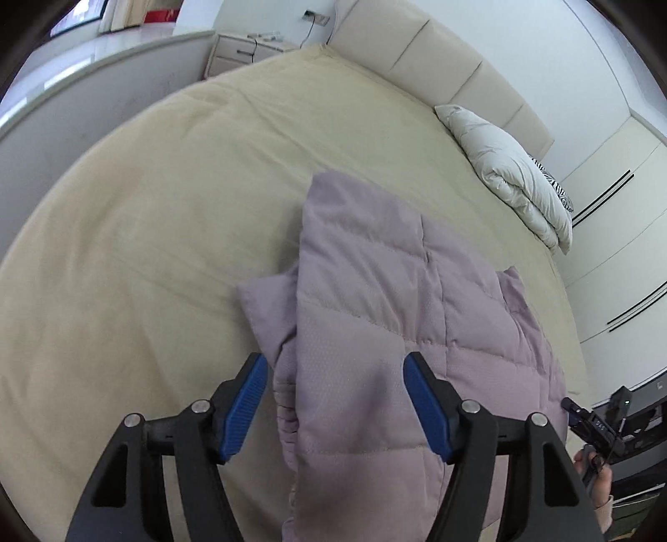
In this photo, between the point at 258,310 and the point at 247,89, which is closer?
the point at 258,310

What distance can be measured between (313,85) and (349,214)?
61.0 centimetres

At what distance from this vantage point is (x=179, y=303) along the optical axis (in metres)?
0.165

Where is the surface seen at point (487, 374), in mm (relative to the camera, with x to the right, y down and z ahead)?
(121, 68, 166)

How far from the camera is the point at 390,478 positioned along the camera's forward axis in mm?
101

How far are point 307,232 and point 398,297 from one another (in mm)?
78

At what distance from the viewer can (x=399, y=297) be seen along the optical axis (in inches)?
6.58

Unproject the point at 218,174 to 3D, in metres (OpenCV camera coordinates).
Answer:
(-0.125, -0.124, 0.241)

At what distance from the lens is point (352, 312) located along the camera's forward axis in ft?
0.490

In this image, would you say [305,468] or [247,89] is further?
[247,89]

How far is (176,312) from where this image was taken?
16.1cm

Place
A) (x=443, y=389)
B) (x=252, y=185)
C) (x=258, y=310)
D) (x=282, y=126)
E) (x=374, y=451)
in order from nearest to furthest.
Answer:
(x=443, y=389) < (x=374, y=451) < (x=258, y=310) < (x=252, y=185) < (x=282, y=126)

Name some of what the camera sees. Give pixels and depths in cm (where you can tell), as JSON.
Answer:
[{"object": "white bedside cabinet", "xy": [246, 50]}, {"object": "folded white duvet", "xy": [512, 175], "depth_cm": 79.0}, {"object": "cable", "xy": [307, 35]}, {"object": "cream padded headboard", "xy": [438, 62]}, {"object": "pale yellow-beige bed cover", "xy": [166, 217], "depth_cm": 18.9}]

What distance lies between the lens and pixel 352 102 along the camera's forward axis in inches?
23.09

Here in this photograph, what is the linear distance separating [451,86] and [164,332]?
1828 mm

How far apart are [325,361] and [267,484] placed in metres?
0.104

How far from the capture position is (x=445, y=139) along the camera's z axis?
943mm

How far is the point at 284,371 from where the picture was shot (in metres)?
0.127
